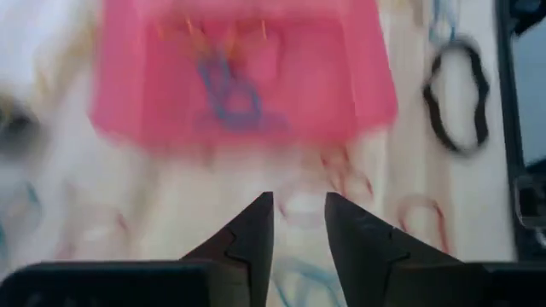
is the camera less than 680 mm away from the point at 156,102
Yep.

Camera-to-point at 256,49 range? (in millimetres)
317

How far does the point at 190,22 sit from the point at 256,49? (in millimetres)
83

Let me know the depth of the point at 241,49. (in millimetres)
315

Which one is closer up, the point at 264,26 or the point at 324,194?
point at 324,194

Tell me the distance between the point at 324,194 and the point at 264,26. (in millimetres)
207

